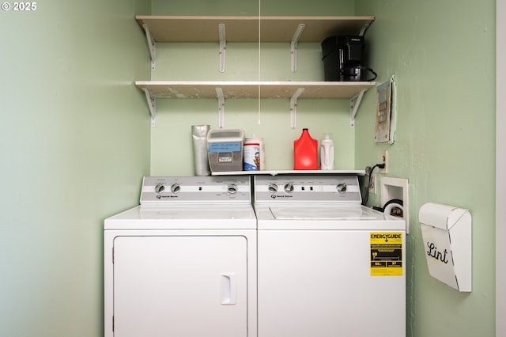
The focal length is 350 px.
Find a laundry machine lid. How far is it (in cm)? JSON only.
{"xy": [325, 217], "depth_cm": 158.5}
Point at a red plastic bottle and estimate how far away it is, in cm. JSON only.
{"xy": [305, 152], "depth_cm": 218.9}
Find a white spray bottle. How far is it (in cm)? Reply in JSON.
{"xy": [326, 153], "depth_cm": 217.5}
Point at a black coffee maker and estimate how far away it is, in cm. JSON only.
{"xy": [345, 58], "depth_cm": 202.7}
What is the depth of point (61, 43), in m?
1.33
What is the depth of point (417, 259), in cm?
155.3
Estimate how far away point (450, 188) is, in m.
1.35
